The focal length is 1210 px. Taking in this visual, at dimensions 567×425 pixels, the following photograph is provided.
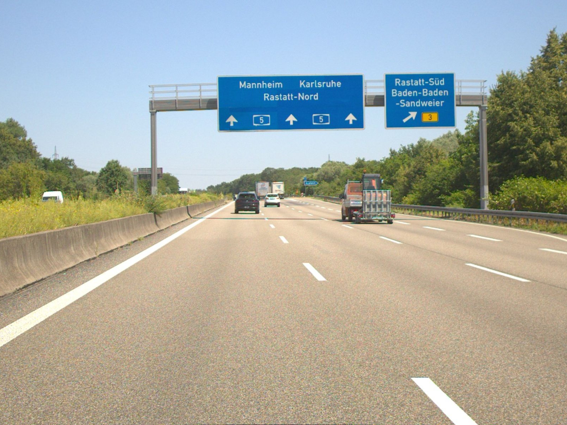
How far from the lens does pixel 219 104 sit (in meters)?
76.8

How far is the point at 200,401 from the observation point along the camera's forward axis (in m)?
9.06

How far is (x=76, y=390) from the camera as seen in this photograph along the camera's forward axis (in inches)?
374

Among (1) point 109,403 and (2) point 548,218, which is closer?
(1) point 109,403

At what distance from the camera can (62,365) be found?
10733 millimetres

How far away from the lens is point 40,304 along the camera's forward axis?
16530mm

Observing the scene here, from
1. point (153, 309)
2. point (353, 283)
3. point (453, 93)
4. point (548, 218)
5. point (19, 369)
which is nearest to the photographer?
point (19, 369)

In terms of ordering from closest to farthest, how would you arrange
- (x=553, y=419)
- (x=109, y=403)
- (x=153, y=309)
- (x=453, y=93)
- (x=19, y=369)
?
(x=553, y=419), (x=109, y=403), (x=19, y=369), (x=153, y=309), (x=453, y=93)

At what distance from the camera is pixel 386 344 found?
1275 centimetres

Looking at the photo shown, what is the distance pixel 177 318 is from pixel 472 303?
4.79 meters

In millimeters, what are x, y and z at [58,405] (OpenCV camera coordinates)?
(-1613, 1373, 8695)

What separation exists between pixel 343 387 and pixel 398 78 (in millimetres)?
67979

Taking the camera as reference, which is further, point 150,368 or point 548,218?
point 548,218

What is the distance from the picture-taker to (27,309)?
52.3 feet

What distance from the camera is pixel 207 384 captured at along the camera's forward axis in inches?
391

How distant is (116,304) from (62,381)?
6.84 meters

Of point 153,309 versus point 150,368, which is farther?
point 153,309

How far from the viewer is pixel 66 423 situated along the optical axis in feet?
26.5

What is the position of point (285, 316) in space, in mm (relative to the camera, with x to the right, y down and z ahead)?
(24, 1318, 15438)

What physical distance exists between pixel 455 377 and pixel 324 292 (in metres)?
9.12

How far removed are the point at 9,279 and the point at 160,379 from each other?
821cm

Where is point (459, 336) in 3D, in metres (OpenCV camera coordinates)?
(1.96, 1.37, 13.55)

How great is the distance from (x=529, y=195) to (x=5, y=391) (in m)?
61.8
